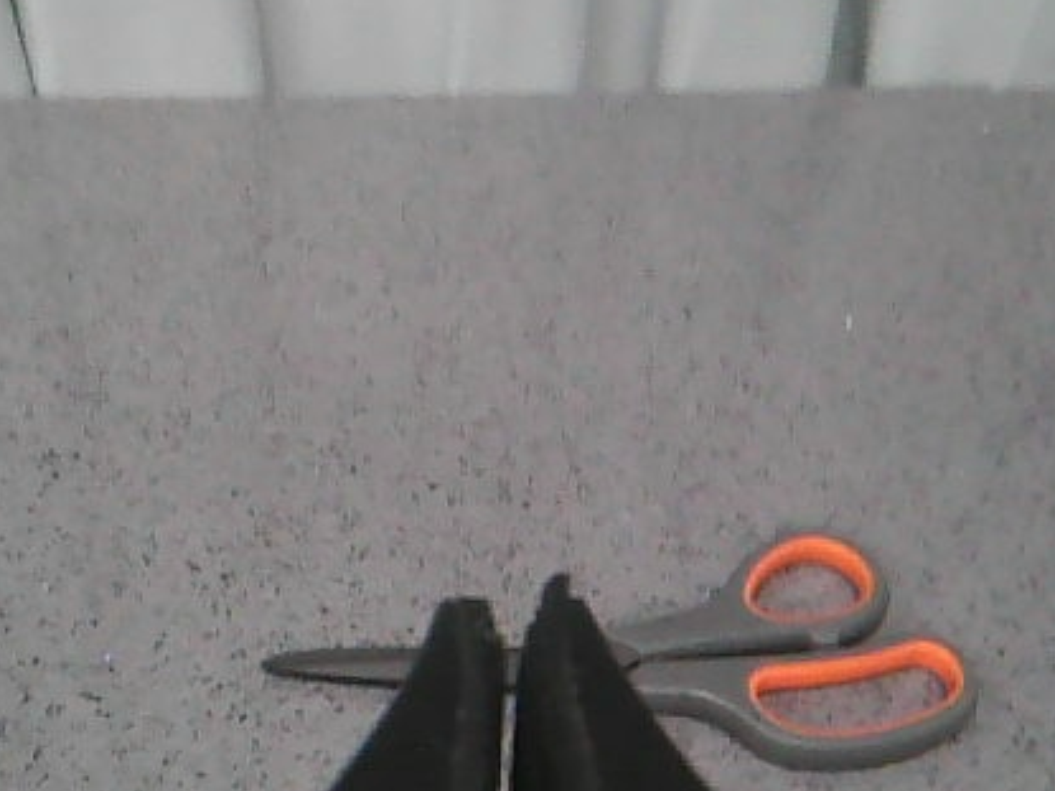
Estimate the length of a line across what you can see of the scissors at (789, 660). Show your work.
Physical span ~ 6.5 cm
Endpoints: (740, 567), (848, 769)
Span in pixels = sqrt((848 - 740)**2 + (769 - 567)**2) = 229 px
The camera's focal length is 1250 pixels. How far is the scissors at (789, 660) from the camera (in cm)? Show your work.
Depth = focal length * physical span / span in pixels = 1250 * 6.5 / 229 = 35.5 cm
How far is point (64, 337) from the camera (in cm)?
45.8
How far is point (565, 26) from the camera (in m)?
0.612
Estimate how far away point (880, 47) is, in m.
0.663
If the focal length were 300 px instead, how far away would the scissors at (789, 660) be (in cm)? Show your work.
Depth = focal length * physical span / span in pixels = 300 * 6.5 / 229 = 8.5 cm
